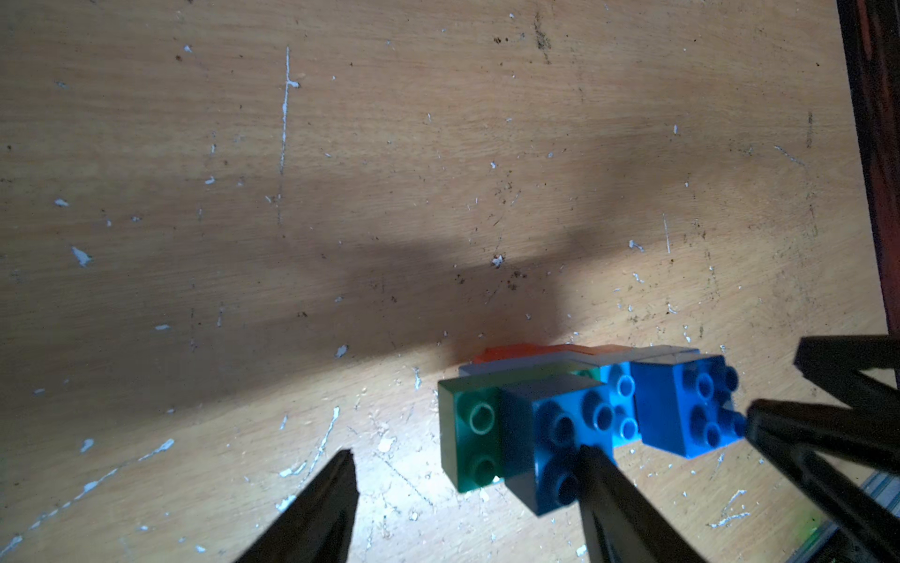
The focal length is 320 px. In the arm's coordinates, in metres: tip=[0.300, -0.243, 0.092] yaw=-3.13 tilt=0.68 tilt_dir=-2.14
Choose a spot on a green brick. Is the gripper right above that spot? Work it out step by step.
Green brick: pixel (470, 434)
Going straight down, the gripper lands at: (459, 462)
Offset right in the picture ≈ 0.003 m
Offset up in the picture ≈ 0.008 m
Picture right, in the arm's axes = (cos(yaw), sin(yaw)) = (cos(-3.13), sin(-3.13)) = (-1.000, -0.012)
Picture up, in the arm's axes = (-sin(yaw), cos(yaw)) = (0.012, -1.000)
Move = offset right * picture right + offset up * picture up = 0.003 * (-1.000, -0.012) + 0.008 * (0.012, -1.000) = (-0.003, -0.008) m
Target = tip + move = (0.300, -0.243) + (-0.003, -0.008) = (0.297, -0.251) m
Distance to move = sqrt((-0.003)^2 + (-0.008)^2) = 0.009 m
Lined up (within 0.02 m)? 0.009 < 0.02, so yes
